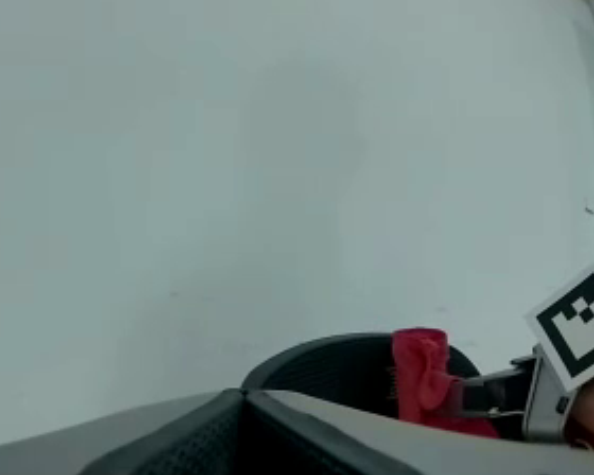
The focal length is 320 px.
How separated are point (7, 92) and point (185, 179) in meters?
0.352

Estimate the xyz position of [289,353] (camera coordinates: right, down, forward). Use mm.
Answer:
(-4, 93, 250)

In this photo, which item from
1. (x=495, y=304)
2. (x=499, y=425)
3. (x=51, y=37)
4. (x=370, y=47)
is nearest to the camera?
(x=499, y=425)

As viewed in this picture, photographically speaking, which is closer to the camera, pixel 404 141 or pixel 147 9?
pixel 147 9

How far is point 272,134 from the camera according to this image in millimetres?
547

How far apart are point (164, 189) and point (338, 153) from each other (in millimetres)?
322

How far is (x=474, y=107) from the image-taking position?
0.742m

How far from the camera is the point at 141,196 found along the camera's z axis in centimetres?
46.6

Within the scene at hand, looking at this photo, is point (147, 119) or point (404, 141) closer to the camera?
point (147, 119)

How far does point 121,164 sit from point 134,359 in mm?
322

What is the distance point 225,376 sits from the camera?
516 mm

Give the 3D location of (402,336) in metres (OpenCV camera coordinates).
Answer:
(0.100, 0.092, 0.295)

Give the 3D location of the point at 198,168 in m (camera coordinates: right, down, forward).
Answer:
(-0.160, -0.114, 0.500)

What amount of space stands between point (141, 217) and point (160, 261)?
0.078 metres

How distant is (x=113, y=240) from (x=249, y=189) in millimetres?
239

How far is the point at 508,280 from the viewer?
2.576ft

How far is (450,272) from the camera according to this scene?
70.1cm

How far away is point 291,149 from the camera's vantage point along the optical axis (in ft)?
1.840

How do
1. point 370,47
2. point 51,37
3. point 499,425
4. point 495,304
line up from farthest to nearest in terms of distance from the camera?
point 495,304, point 370,47, point 51,37, point 499,425

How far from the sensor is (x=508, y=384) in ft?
0.701

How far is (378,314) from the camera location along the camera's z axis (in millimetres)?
628

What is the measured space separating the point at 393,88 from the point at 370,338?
21.96 inches
